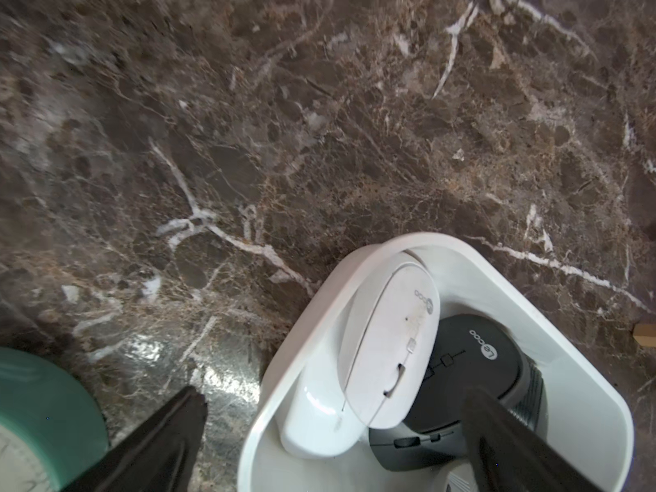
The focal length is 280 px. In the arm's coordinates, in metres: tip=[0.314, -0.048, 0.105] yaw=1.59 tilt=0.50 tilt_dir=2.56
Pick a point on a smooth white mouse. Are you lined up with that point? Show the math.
Smooth white mouse: at (395, 310)
Going straight down, the gripper lands at: (291, 317)
Error right in the image: about 0.045 m
Error up in the image: about 0.016 m
Image right, in the arm's axes = (cos(yaw), sin(yaw)) = (cos(1.59), sin(1.59)) = (-0.019, 1.000)
Image up, in the arm's axes = (-sin(yaw), cos(yaw)) = (-1.000, -0.019)
Move = error right * image right + error up * image up = 0.045 * (-0.019, 1.000) + 0.016 * (-1.000, -0.019) = (-0.017, 0.045) m
Target = tip + move = (0.314, -0.048) + (-0.017, 0.045) = (0.297, -0.003) m
Distance to move = sqrt((-0.017)^2 + 0.045^2) = 0.048 m
Lined up (within 0.02 m)? 0.048 >= 0.02, so no
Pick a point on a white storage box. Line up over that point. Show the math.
White storage box: at (589, 417)
Going straight down, the gripper lands at: (291, 317)
Error right in the image: about 0.194 m
Error up in the image: about -0.067 m
Image right, in the arm's axes = (cos(yaw), sin(yaw)) = (cos(1.59), sin(1.59)) = (-0.019, 1.000)
Image up, in the arm's axes = (-sin(yaw), cos(yaw)) = (-1.000, -0.019)
Move = error right * image right + error up * image up = 0.194 * (-0.019, 1.000) + (-0.067) * (-1.000, -0.019) = (0.063, 0.195) m
Target = tip + move = (0.314, -0.048) + (0.063, 0.195) = (0.377, 0.147) m
Distance to move = sqrt(0.063^2 + 0.195^2) = 0.205 m
Lined up already (within 0.02 m)? 0.205 >= 0.02, so no
